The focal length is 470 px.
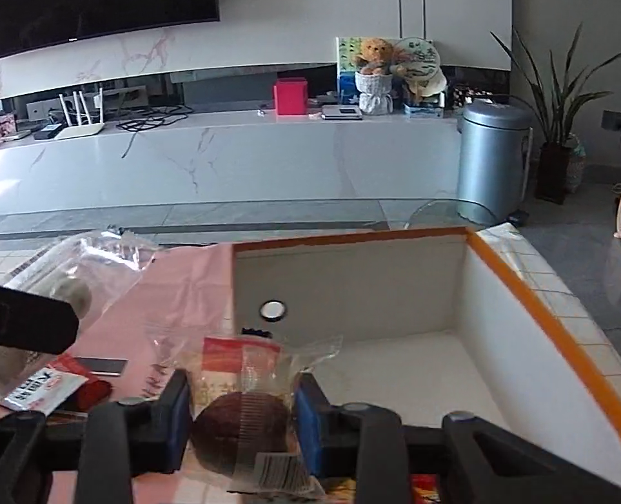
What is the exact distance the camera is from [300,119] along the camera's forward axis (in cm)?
175.6

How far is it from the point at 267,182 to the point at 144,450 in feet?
5.721

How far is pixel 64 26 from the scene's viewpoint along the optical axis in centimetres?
161.7

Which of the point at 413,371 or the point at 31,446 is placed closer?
the point at 31,446

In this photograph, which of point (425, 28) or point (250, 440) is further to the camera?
point (425, 28)

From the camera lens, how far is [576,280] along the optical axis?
133.6 cm

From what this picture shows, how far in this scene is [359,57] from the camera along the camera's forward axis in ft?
5.847

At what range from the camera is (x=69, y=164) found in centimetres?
172.6

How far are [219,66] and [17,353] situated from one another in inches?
74.01

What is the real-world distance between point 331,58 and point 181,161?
720mm

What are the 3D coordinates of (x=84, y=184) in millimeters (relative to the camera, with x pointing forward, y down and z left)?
(1767, -279, 888)

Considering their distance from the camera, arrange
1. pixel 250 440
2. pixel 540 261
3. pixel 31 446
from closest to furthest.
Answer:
pixel 31 446 < pixel 250 440 < pixel 540 261

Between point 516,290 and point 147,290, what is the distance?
1.297ft

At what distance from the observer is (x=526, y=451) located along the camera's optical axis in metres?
0.076

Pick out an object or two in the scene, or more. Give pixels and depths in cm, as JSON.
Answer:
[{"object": "small wrapped chocolate cake", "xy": [244, 416], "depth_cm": 12.9}]

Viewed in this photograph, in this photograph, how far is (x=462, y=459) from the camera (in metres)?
0.075

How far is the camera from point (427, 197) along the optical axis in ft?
6.032

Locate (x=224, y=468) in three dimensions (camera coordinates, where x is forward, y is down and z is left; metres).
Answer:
(0.126, 0.061, 0.023)
